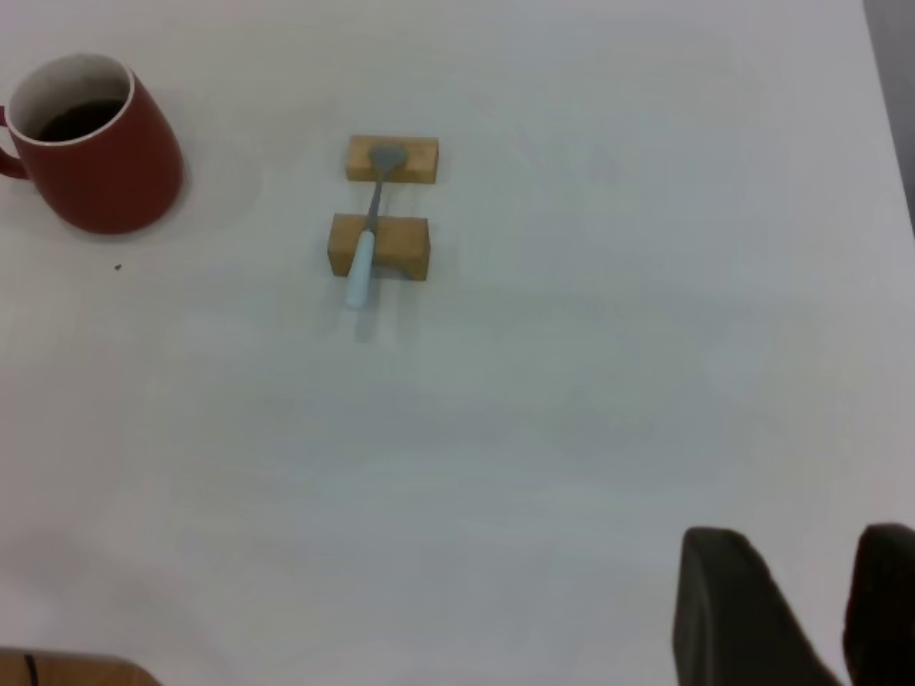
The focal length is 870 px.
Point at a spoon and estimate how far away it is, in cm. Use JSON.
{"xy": [386, 156], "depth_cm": 58.1}
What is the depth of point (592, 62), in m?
0.645
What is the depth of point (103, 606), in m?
0.454
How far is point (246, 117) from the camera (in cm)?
62.2
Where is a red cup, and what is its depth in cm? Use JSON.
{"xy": [112, 179], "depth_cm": 53.1}
